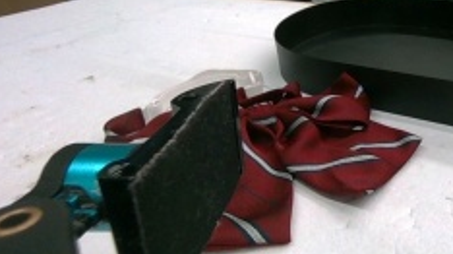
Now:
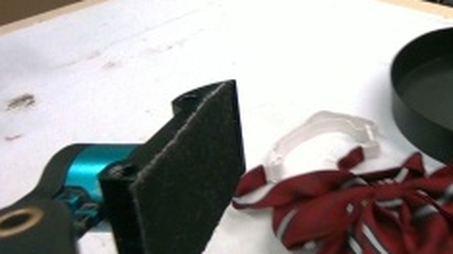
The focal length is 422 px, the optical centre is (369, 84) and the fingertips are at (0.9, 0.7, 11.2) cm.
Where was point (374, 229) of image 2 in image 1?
[249, 142]
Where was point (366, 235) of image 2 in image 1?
[244, 149]
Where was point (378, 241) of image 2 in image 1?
[253, 151]
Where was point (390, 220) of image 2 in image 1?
[264, 133]
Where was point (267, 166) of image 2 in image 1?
[145, 108]
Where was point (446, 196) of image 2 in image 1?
[317, 109]
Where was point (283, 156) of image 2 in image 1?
[162, 100]
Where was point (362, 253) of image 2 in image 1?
[243, 165]
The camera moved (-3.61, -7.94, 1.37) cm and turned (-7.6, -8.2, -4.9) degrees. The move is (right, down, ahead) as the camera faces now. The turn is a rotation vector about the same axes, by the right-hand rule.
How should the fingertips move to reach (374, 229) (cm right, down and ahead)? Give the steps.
Same point in image 1: (249, 142)
Lens distortion: small
Without the rotation = (249, 142) rotated by (7.6, 8.2, 4.9) degrees = (311, 77)
Disparity in y = 77 - 229 = -152 px
Pixels from centre = 77 - 84 = -7 px
Depth = (focal length * move down - pixels from centre * move ahead) / disparity = (422 * (-7.94) - (-7) * 1.37) / (-152) = (-3350.68 - (-9.59)) / (-152) = -3341.09 / (-152) = 22.0 cm
Right of the camera = (x - centre x) * depth / focal length = (374 - 369) * 22.0 / 422 = 0.3 cm
Down from the camera = (y - centre y) * depth / focal length = (229 - 84) * 22.0 / 422 = 7.6 cm
From the fingertips = (right, down, depth) - fingertips = (0.3, 7.6, 22.0) - (0.9, 0.7, 11.2) = (-0.6, 6.9, 10.8) cm
Between the fingers? no
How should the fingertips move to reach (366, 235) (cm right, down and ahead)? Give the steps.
Same point in image 1: (244, 149)
Lens distortion: small
Without the rotation = (244, 149) rotated by (7.6, 8.2, 4.9) degrees = (306, 83)
Disparity in y = 83 - 235 = -152 px
Pixels from centre = 83 - 84 = -1 px
Depth = (focal length * move down - pixels from centre * move ahead) / disparity = (422 * (-7.94) - (-1) * 1.37) / (-152) = (-3350.68 - (-1.37)) / (-152) = -3349.31 / (-152) = 22.0 cm
Right of the camera = (x - centre x) * depth / focal length = (366 - 369) * 22.0 / 422 = -0.2 cm
Down from the camera = (y - centre y) * depth / focal length = (235 - 84) * 22.0 / 422 = 7.9 cm
From the fingertips = (right, down, depth) - fingertips = (-0.2, 7.9, 22.0) - (0.9, 0.7, 11.2) = (-1.1, 7.2, 10.8) cm
Between the fingers? no
